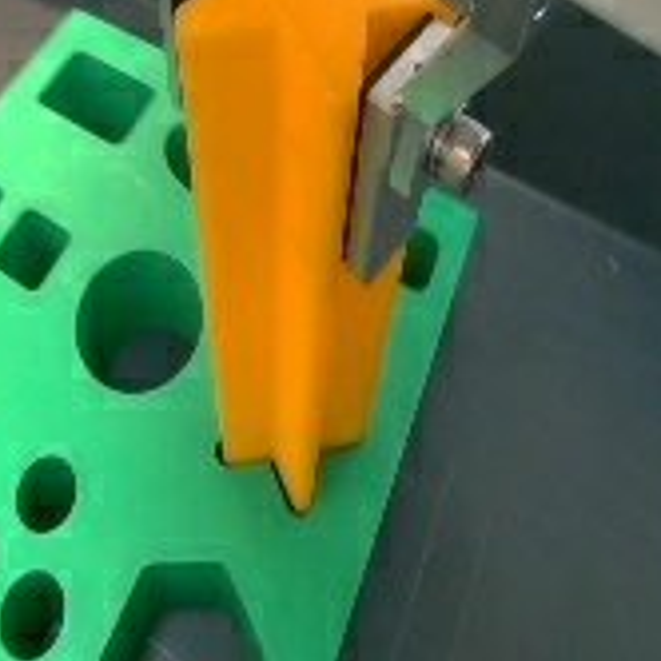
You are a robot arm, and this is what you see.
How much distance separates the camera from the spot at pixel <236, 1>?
~4.7 in
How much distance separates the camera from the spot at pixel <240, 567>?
~8.6 in
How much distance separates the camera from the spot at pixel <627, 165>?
~13.3 in
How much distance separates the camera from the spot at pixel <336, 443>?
~9.0 in
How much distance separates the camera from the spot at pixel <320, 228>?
~5.3 in
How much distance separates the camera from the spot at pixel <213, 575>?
~8.9 in
